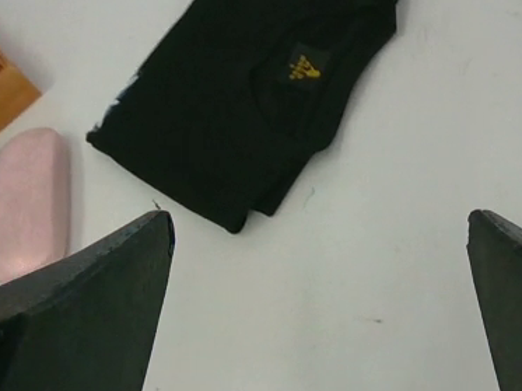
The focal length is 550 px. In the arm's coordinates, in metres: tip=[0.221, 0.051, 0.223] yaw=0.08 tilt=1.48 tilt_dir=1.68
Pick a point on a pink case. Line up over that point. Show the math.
Pink case: at (28, 209)
Going straight down, the gripper lands at: (428, 381)
Error right in the image ~ -0.309 m
Error up in the image ~ 0.144 m
Image right, in the arm's axes = (cos(yaw), sin(yaw)) = (cos(0.08), sin(0.08)) = (0.997, 0.080)
Image up, in the arm's axes = (-sin(yaw), cos(yaw)) = (-0.080, 0.997)
Move = error right * image right + error up * image up = -0.309 * (0.997, 0.080) + 0.144 * (-0.080, 0.997) = (-0.320, 0.119) m
New position = tip + move = (0.221, 0.051) + (-0.320, 0.119) = (-0.099, 0.170) m
Length of the move = sqrt((-0.320)**2 + 0.119**2) = 0.341 m
Already lined up (within 0.02 m)? 0.341 >= 0.02, so no
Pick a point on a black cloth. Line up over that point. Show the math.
Black cloth: at (240, 93)
Going straight down, the gripper lands at: (428, 381)
Error right in the image ~ -0.134 m
Error up in the image ~ 0.239 m
Image right, in the arm's axes = (cos(yaw), sin(yaw)) = (cos(0.08), sin(0.08)) = (0.997, 0.080)
Image up, in the arm's axes = (-sin(yaw), cos(yaw)) = (-0.080, 0.997)
Move = error right * image right + error up * image up = -0.134 * (0.997, 0.080) + 0.239 * (-0.080, 0.997) = (-0.153, 0.228) m
New position = tip + move = (0.221, 0.051) + (-0.153, 0.228) = (0.068, 0.279) m
Length of the move = sqrt((-0.153)**2 + 0.228**2) = 0.275 m
Already lined up (within 0.02 m)? 0.275 >= 0.02, so no
